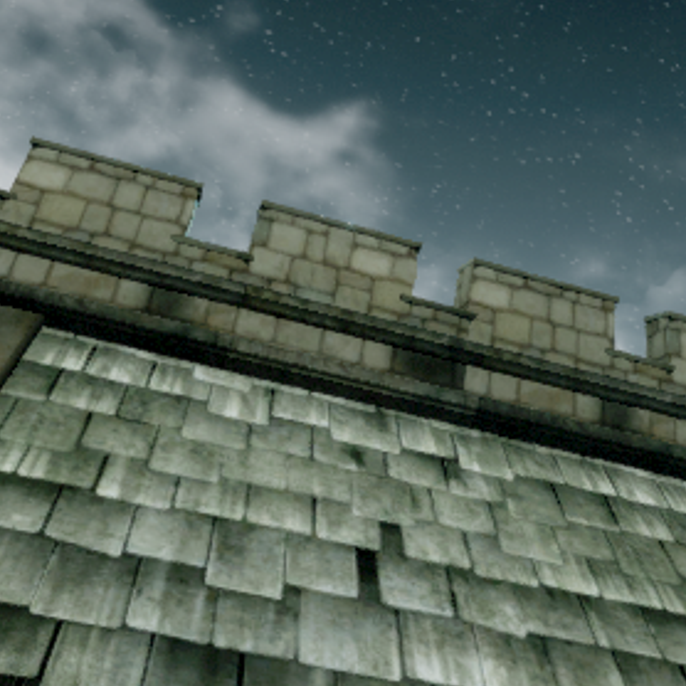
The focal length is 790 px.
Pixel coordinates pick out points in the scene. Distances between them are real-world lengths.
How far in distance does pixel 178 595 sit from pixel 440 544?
8.94 ft

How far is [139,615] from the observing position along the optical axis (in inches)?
263

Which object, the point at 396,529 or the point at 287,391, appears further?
the point at 287,391

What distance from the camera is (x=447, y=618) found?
25.0 feet

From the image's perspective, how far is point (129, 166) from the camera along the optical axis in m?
9.99

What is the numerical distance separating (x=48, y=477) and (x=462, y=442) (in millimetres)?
4801

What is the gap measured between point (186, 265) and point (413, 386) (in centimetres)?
320

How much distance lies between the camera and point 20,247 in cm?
933

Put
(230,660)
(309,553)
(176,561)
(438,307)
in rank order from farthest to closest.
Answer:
(438,307) > (309,553) > (176,561) > (230,660)

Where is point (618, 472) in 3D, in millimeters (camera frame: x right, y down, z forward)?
(3541, 1587, 10495)

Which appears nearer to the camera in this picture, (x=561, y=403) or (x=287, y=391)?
(x=287, y=391)

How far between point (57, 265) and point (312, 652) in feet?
17.4

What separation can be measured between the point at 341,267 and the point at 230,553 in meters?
4.15

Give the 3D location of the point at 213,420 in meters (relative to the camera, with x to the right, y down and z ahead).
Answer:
(-1.40, 0.78, 8.92)

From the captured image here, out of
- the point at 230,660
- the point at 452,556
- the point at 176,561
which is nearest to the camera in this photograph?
the point at 230,660

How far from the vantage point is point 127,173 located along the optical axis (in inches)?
393

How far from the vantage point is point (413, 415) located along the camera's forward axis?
33.3ft

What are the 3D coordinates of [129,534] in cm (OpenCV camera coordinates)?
(-184, 159, 730)

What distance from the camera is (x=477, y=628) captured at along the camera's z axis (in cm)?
763

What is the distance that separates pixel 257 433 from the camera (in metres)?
8.97

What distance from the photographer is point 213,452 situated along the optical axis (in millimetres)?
8490

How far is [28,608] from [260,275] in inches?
187

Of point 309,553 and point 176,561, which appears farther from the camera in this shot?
point 309,553
